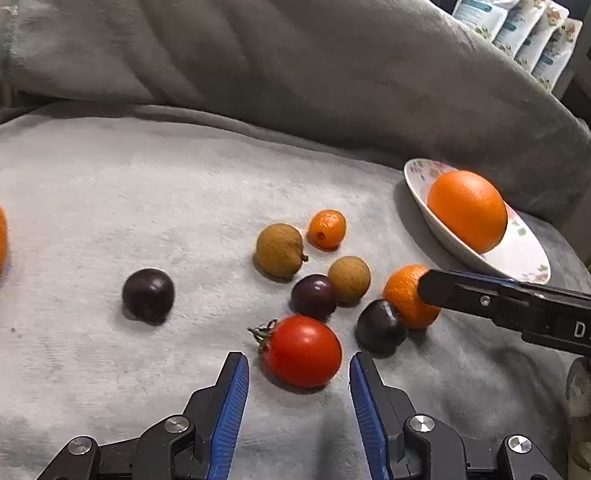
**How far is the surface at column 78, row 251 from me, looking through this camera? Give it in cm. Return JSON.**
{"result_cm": 15.1}

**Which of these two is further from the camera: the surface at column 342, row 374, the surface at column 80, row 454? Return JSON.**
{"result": "surface at column 342, row 374"}

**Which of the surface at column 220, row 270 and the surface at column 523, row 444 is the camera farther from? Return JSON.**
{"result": "surface at column 220, row 270"}

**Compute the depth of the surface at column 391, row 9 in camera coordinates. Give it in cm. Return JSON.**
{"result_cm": 24.1}

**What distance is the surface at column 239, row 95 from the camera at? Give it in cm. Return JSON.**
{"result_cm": 29.1}

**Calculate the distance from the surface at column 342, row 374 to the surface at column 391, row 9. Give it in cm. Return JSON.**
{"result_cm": 29.9}

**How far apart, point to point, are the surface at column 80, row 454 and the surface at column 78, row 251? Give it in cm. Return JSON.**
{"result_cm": 12.3}

